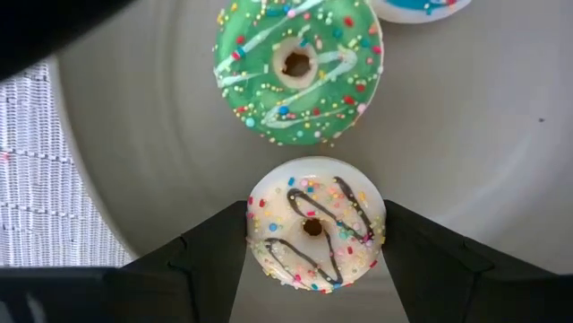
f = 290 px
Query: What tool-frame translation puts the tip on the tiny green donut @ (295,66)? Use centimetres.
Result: left by 0.8 cm, up by 5.3 cm, back by 0.2 cm
